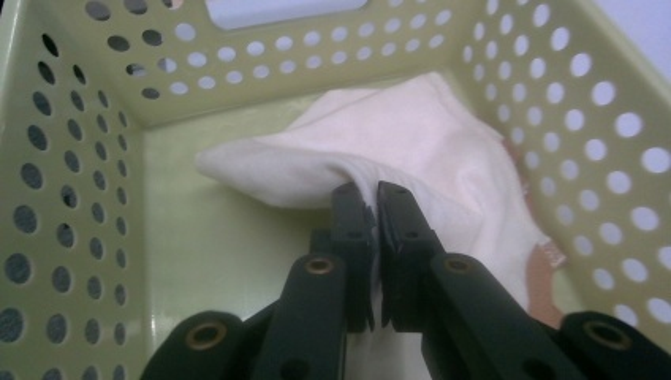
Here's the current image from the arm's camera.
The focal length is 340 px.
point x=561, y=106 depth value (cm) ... 14.5
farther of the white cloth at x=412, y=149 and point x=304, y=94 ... point x=304, y=94
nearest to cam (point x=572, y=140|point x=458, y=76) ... point x=572, y=140
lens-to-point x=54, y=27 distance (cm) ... 13.4
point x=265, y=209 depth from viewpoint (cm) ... 17.6
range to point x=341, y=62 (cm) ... 19.7
